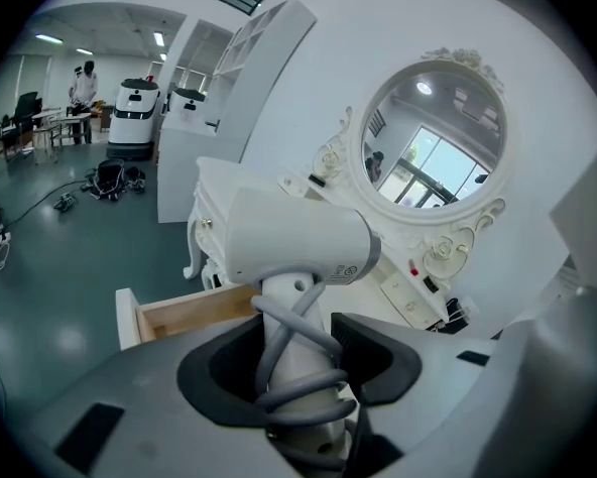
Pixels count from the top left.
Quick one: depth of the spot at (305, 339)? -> 0.086 metres
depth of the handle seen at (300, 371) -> 0.072 metres
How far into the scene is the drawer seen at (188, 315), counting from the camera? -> 0.202 metres
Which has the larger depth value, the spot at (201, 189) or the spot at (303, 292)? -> the spot at (201, 189)
